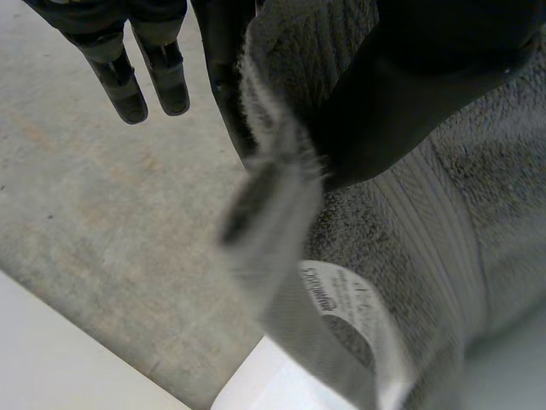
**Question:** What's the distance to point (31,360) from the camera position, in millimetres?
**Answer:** That's 518 mm.

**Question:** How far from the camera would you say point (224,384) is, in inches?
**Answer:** I'd say 27.1 in.

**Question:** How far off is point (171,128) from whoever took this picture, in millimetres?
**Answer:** Close to 670 mm.

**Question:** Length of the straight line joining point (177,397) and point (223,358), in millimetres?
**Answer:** Estimated: 115 mm.

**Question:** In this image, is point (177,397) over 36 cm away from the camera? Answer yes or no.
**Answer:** yes

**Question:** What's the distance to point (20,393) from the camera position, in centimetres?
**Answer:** Roughly 47.2 cm from the viewpoint.

